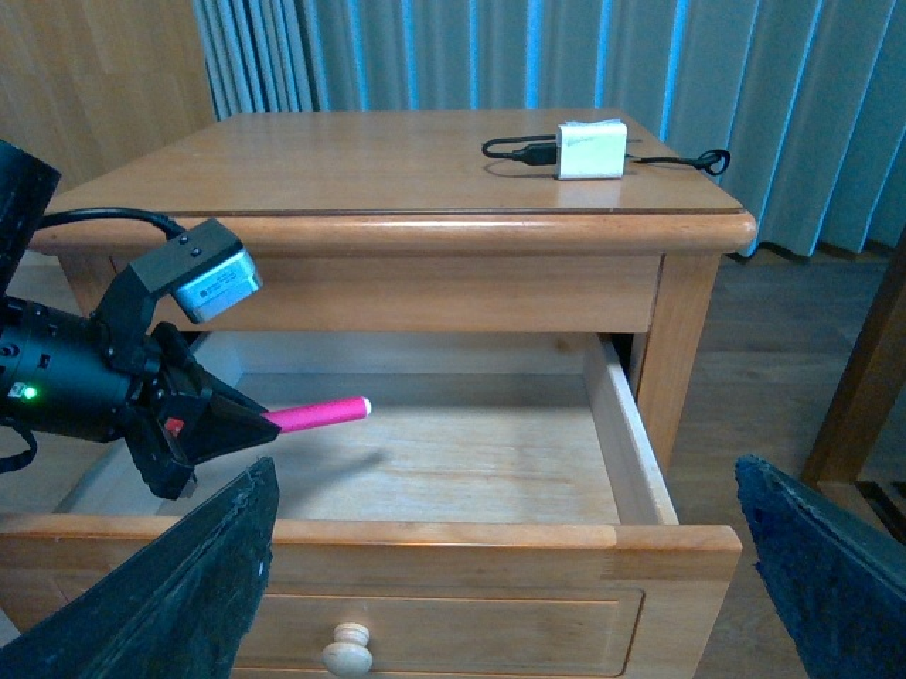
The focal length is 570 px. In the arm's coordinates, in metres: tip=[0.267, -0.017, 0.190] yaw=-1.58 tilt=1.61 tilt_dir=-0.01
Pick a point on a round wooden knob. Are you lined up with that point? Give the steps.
Round wooden knob: pixel (347, 658)
Going straight down, the gripper lands: below the picture
Error right in the picture ≈ -0.067 m
Error up in the picture ≈ 0.091 m
Picture right, in the arm's axes = (cos(yaw), sin(yaw)) = (cos(-1.58), sin(-1.58)) = (-0.009, -1.000)
Picture up, in the arm's axes = (-sin(yaw), cos(yaw)) = (1.000, -0.009)
Move = error right · picture right + error up · picture up = -0.067 · (-0.009, -1.000) + 0.091 · (1.000, -0.009) = (0.092, 0.066) m
Goal = tip + move = (0.267, -0.017) + (0.092, 0.066) = (0.359, 0.049) m
Distance to move = √(0.092² + 0.066²) = 0.113 m
Lined up (within 0.02 m)? 0.113 ≥ 0.02, so no
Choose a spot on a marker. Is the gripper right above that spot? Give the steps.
Marker: pixel (319, 413)
Going straight down, the gripper lands: below the picture
Error right in the picture ≈ -0.101 m
Error up in the picture ≈ 0.223 m
Picture right, in the arm's axes = (cos(yaw), sin(yaw)) = (cos(-1.58), sin(-1.58)) = (-0.009, -1.000)
Picture up, in the arm's axes = (-sin(yaw), cos(yaw)) = (1.000, -0.009)
Move = error right · picture right + error up · picture up = -0.101 · (-0.009, -1.000) + 0.223 · (1.000, -0.009) = (0.224, 0.099) m
Goal = tip + move = (0.267, -0.017) + (0.224, 0.099) = (0.491, 0.082) m
Distance to move = √(0.224² + 0.099²) = 0.245 m
Lined up (within 0.02 m)? 0.245 ≥ 0.02, so no
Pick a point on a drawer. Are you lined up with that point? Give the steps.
Drawer: pixel (425, 535)
Going straight down, the gripper lands: below the picture
Error right in the picture ≈ -0.026 m
Error up in the picture ≈ 0.108 m
Picture right, in the arm's axes = (cos(yaw), sin(yaw)) = (cos(-1.58), sin(-1.58)) = (-0.009, -1.000)
Picture up, in the arm's axes = (-sin(yaw), cos(yaw)) = (1.000, -0.009)
Move = error right · picture right + error up · picture up = -0.026 · (-0.009, -1.000) + 0.108 · (1.000, -0.009) = (0.108, 0.025) m
Goal = tip + move = (0.267, -0.017) + (0.108, 0.025) = (0.375, 0.008) m
Distance to move = √(0.108² + 0.025²) = 0.111 m
Lined up (within 0.02 m)? 0.111 ≥ 0.02, so no
